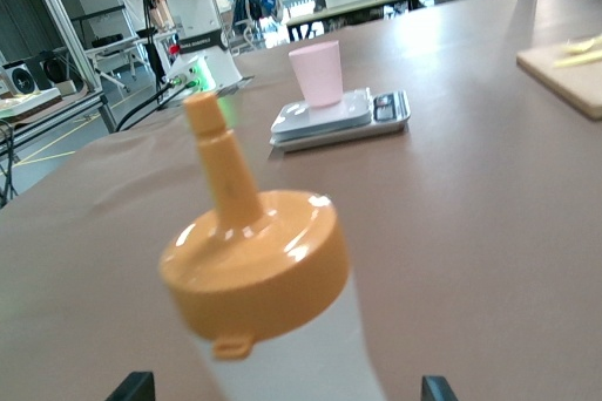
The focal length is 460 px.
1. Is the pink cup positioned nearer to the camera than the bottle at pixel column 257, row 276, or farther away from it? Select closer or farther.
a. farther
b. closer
a.
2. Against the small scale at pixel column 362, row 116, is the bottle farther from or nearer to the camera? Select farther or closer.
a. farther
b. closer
b.
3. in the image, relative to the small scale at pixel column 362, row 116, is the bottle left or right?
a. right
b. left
b.
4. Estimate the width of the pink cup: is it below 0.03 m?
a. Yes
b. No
b.
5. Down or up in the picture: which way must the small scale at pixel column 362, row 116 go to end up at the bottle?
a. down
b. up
a.
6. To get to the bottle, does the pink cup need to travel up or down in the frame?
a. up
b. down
b.
